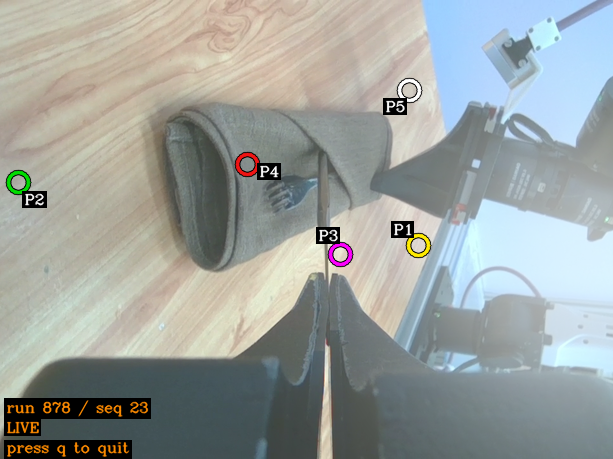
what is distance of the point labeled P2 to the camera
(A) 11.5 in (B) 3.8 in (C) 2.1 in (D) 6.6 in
D

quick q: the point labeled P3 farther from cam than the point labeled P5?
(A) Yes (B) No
B

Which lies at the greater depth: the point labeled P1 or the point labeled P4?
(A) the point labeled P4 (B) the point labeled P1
B

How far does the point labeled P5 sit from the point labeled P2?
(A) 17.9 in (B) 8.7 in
A

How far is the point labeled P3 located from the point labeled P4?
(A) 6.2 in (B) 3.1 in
A

